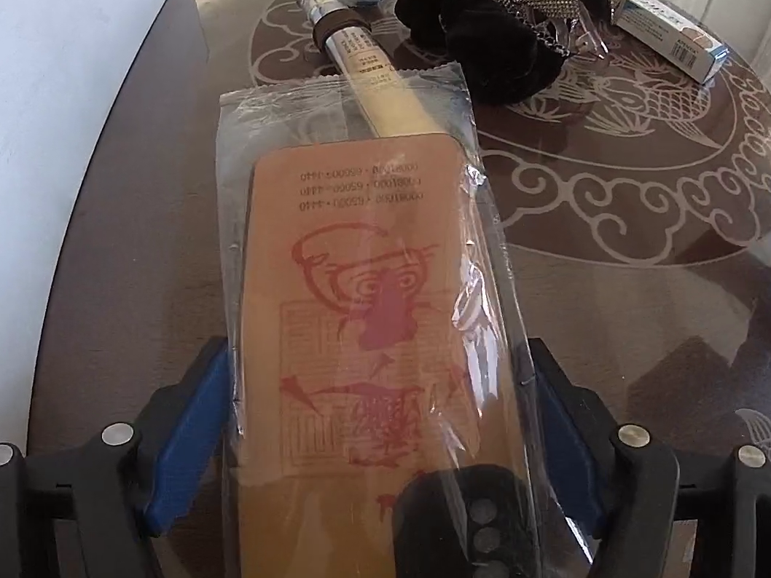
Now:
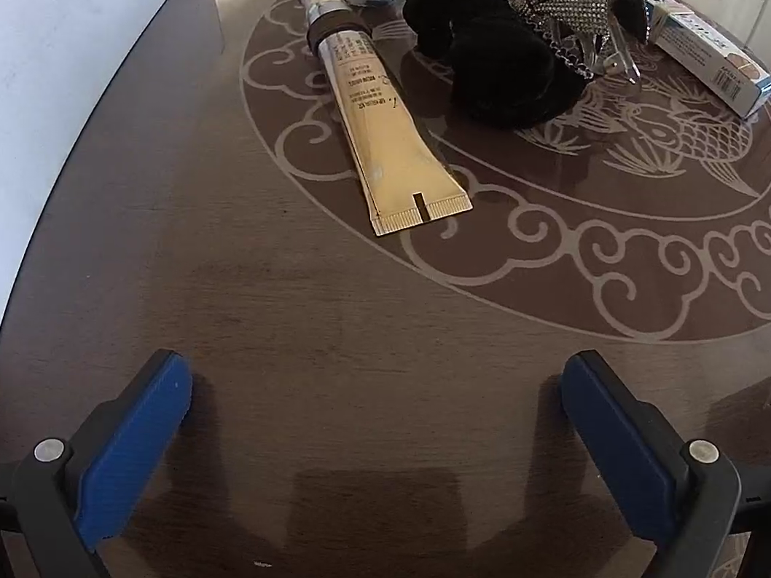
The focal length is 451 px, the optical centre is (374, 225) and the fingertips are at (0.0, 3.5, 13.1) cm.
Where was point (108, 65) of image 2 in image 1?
[118, 70]
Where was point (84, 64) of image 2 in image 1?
[98, 69]
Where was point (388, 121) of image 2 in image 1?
[400, 103]
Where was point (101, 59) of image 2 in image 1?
[111, 64]
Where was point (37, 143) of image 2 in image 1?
[64, 144]
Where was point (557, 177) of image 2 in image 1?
[547, 141]
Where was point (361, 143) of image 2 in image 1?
[380, 124]
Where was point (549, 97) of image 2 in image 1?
[533, 74]
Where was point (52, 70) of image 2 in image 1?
[72, 75]
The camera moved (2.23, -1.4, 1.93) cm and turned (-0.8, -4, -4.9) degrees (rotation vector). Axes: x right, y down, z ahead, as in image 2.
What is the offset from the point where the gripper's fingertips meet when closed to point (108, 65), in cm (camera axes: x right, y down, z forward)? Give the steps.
Same point in image 1: (118, 70)
Lens distortion: too large to triangulate
Depth by eye: about 20.1 cm
Right of the camera: about -14.3 cm
Down from the camera: about -8.6 cm
From the fingertips = (right, down, depth) - fingertips = (-14.3, -8.6, 20.1) - (0.0, 3.5, 13.1) = (-14.3, -12.1, 7.0) cm
Is that point where the fingertips would close? no
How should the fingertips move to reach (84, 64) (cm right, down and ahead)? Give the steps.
Same point in image 1: (98, 69)
Lens distortion: too large to triangulate
Depth by eye: about 17.7 cm
Right of the camera: about -14.2 cm
Down from the camera: about -7.9 cm
From the fingertips = (right, down, depth) - fingertips = (-14.2, -7.9, 17.7) - (0.0, 3.5, 13.1) = (-14.2, -11.4, 4.6) cm
Is that point where the fingertips would close? no
